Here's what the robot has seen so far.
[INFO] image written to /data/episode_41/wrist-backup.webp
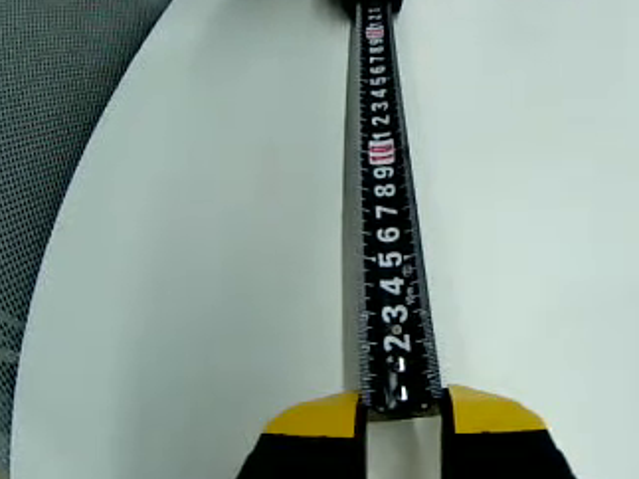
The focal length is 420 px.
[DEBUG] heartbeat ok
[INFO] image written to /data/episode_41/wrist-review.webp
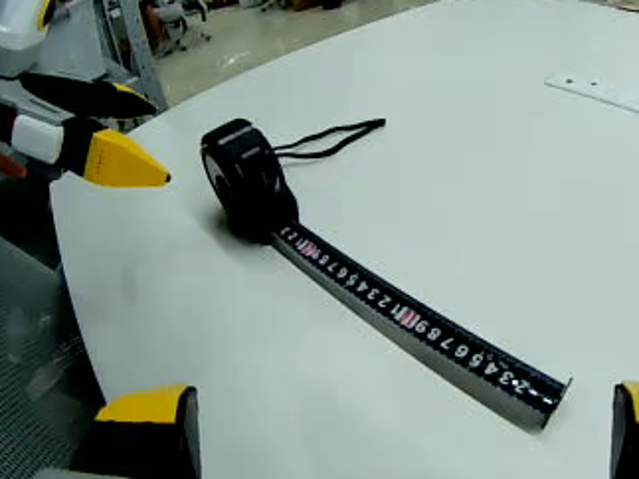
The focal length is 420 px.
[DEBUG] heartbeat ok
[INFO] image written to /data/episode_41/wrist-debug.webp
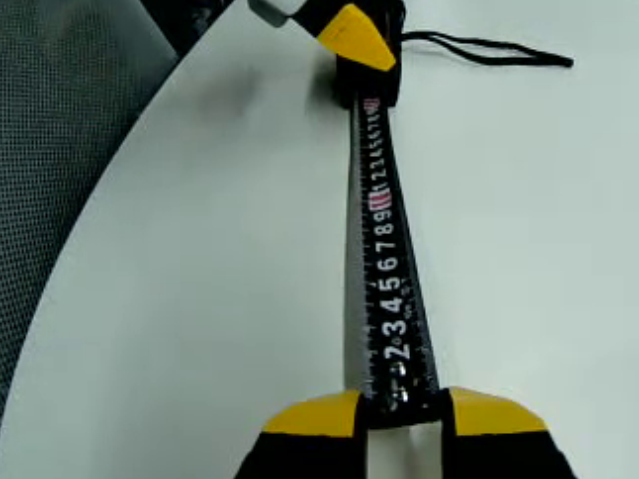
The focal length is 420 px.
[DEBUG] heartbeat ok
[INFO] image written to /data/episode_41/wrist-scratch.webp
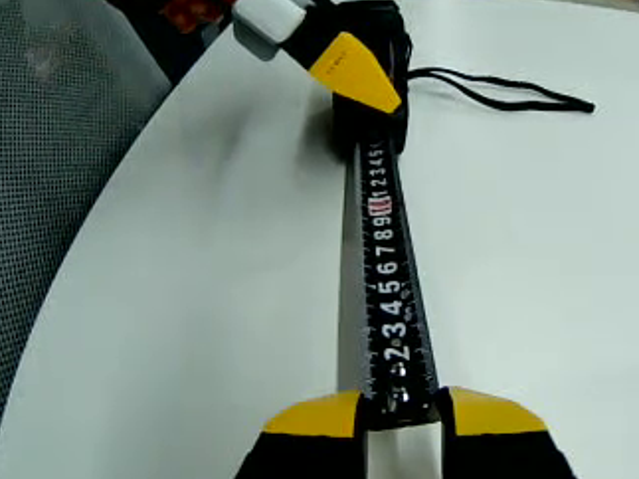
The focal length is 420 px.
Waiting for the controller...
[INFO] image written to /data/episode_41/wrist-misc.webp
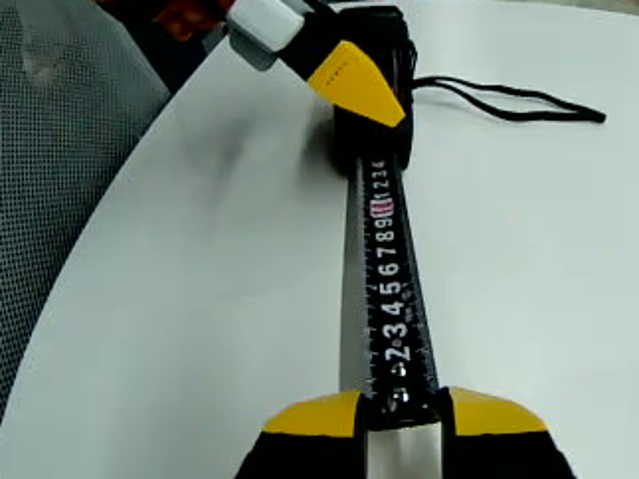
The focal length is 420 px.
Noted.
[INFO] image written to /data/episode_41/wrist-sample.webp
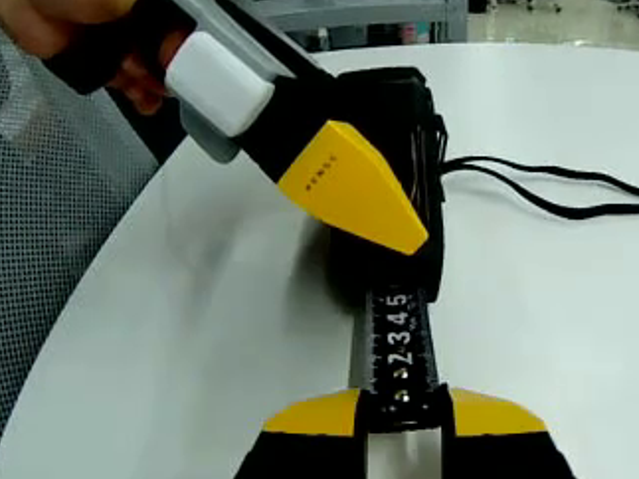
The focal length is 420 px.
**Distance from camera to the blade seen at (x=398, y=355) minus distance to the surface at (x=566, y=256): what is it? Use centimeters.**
-5.4

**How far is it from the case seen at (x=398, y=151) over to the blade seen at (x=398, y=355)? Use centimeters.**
8.0

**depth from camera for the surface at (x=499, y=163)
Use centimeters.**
25.2

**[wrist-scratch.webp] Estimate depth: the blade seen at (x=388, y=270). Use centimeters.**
15.7

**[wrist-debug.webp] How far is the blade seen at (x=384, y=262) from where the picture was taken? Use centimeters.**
16.2

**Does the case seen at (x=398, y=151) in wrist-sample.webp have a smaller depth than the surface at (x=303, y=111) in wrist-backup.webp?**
Yes.

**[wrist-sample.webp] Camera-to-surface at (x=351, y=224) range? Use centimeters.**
15.5

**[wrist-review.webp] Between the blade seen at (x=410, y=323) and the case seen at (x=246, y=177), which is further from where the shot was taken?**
case

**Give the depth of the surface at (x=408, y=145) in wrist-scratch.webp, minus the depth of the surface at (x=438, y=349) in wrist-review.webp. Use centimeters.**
4.1

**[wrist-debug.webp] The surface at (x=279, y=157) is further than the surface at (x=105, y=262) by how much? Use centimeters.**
3.8

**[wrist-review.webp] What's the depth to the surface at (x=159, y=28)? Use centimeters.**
413.1

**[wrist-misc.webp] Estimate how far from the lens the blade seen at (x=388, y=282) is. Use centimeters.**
15.3

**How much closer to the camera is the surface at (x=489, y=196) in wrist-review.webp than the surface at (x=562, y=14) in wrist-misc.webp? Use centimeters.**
11.6

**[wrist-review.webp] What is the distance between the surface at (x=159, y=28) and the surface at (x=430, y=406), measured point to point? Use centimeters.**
501.9

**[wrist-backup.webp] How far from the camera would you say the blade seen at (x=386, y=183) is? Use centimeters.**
16.9

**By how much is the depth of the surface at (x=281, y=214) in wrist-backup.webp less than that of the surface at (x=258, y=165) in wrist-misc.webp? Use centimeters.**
8.4

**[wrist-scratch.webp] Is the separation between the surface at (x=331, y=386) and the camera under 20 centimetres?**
Yes.

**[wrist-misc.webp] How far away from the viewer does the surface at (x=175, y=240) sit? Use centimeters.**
23.4

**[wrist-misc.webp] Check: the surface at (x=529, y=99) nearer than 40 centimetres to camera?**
Yes.

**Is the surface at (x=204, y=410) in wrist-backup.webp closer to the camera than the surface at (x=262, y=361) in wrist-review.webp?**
Yes.

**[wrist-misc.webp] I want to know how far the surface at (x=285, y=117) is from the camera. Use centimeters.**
31.1

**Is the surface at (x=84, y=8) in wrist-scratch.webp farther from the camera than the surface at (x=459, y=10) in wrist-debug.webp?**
No.

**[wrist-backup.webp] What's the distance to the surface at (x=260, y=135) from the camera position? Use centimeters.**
21.6

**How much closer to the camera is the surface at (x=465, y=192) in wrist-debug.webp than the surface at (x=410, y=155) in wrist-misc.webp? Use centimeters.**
4.8

